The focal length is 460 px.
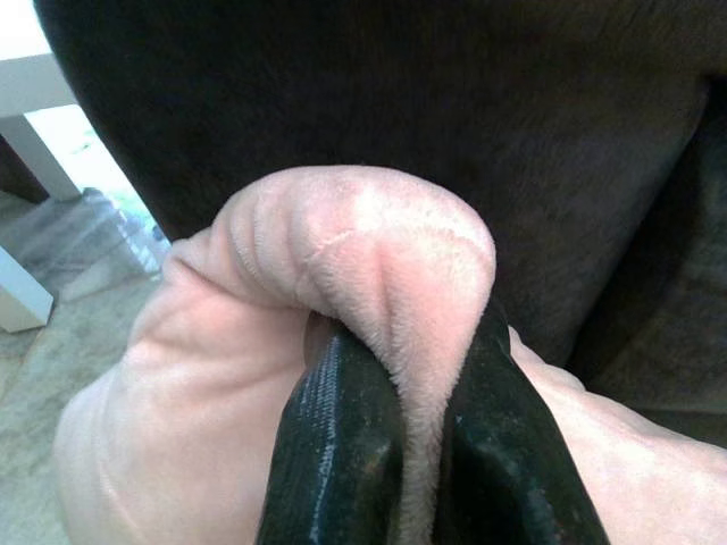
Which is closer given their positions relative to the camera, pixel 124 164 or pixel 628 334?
pixel 124 164

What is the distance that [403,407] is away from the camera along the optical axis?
6.2 cm

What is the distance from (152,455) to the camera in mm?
113

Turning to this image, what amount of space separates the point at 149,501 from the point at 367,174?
0.315ft

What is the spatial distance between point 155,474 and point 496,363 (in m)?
0.09

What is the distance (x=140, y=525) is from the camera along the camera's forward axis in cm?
11.0

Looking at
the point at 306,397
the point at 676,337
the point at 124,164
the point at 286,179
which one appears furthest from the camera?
the point at 676,337

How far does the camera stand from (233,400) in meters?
0.11

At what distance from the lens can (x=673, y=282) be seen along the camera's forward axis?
180 millimetres

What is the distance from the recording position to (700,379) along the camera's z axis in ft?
0.69

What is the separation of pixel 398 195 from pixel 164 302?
0.252 ft

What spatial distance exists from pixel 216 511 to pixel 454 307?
83 mm

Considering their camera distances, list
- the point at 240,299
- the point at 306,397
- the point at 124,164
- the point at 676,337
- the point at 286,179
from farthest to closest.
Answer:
the point at 676,337, the point at 124,164, the point at 240,299, the point at 286,179, the point at 306,397

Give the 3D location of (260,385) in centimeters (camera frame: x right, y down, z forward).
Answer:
(-2.6, 2.9, 11.4)

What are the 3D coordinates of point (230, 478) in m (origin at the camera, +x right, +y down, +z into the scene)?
(-0.032, 0.051, 0.110)

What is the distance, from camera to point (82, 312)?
0.70 meters

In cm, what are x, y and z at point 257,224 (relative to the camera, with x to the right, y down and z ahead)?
(-2.0, -0.8, 8.8)

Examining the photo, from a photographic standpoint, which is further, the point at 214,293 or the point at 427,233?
the point at 214,293

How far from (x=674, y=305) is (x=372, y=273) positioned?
175 millimetres

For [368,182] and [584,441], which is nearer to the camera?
[368,182]

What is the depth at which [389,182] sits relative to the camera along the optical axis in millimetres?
75

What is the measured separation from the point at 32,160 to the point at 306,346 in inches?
38.50

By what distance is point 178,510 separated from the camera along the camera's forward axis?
0.360ft
